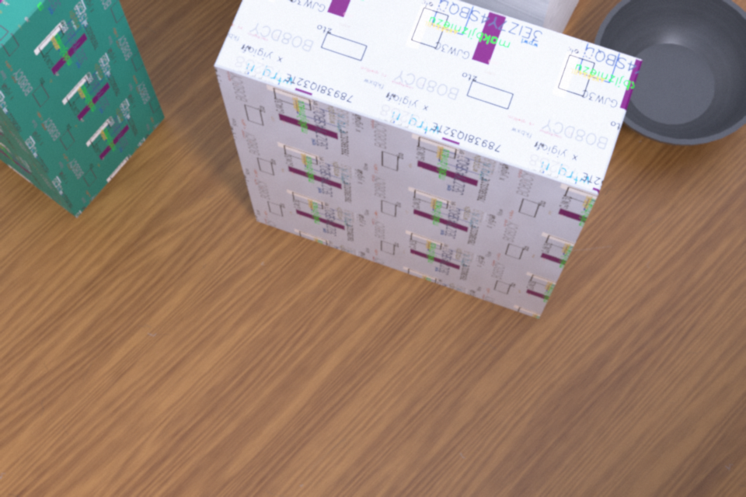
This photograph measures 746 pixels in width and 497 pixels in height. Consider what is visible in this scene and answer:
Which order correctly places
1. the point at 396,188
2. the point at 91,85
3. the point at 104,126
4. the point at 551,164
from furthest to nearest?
the point at 104,126 > the point at 91,85 > the point at 396,188 > the point at 551,164

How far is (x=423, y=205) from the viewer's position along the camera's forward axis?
0.59m

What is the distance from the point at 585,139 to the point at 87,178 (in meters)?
0.29

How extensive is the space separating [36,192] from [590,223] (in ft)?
0.99

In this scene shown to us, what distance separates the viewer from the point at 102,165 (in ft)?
2.30

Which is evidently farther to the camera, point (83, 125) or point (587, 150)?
point (83, 125)

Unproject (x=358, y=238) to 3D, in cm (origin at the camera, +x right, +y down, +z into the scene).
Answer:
(-0.7, -0.5, 67.8)

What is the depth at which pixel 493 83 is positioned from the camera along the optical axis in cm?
52.4

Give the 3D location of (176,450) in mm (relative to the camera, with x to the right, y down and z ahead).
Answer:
(-101, 104, 679)

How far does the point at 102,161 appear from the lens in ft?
2.29

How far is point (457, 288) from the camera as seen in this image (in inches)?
27.52

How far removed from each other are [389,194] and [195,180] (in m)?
0.16

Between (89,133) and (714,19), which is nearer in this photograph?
(89,133)

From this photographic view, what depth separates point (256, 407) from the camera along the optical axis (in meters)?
0.69

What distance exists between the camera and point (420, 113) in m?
0.52

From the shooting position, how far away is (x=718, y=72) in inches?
28.91

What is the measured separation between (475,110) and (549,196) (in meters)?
0.05
